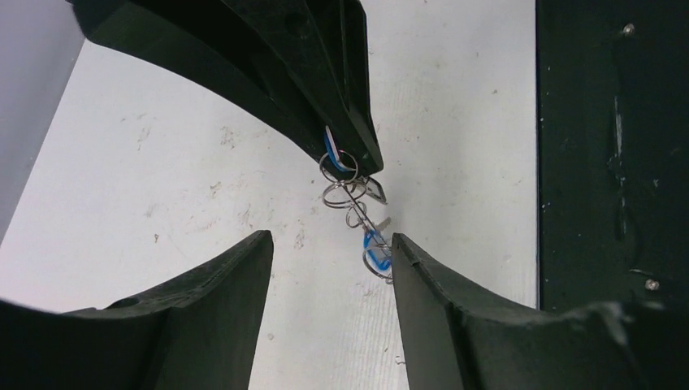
Out of point (x=109, y=302) and point (x=423, y=174), closest to the camera is point (x=423, y=174).
From the camera's viewpoint, the closer of point (x=451, y=63) and point (x=612, y=188) is point (x=612, y=188).
Looking through the camera, point (x=643, y=158) is about 30 cm away.
Point (x=70, y=258) appears at a camera distance of 46 cm.
By my estimate, point (x=666, y=43) is 32 cm from the camera.
Between point (x=666, y=43) and point (x=643, y=158), the distance is 12 cm.
The straight-line distance between point (x=451, y=63) and point (x=423, y=174) is 13 cm.
